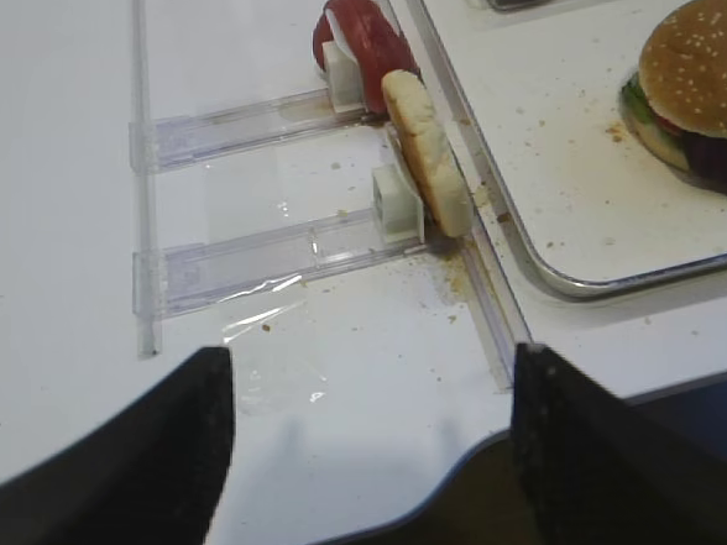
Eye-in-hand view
Seen from the camera, the surface at (392,10) lies at a depth of 0.41 m.
The distance between the lens and the surface at (134,494) is 0.07 m.
The photo places the surface at (434,408) at a depth of 0.27 m.
The 3D distance between the surface at (434,408) and the surface at (657,127) comes to 0.20 m.
Measured from the camera, the surface at (657,127) is 0.33 m away.
The distance of the surface at (392,10) from the surface at (375,216) is about 0.17 m.
The real-world distance between the surface at (134,494) and the surface at (166,143) is approximately 0.33 m.
The surface at (166,143) lies at roughly 0.37 m from the camera.
